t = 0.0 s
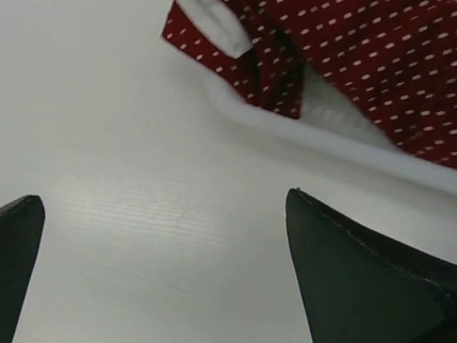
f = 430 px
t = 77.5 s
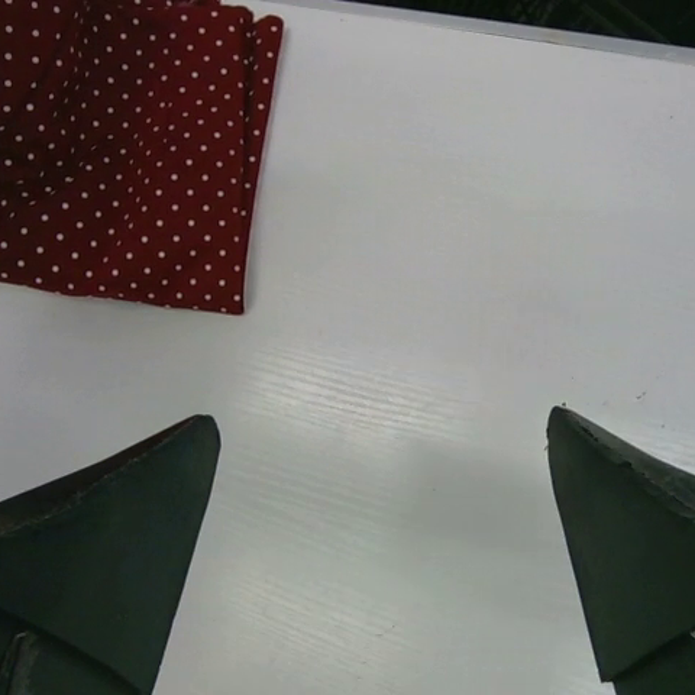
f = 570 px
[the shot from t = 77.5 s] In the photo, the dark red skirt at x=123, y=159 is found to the left of the gripper.
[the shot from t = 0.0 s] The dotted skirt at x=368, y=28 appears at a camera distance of 11.6 inches.
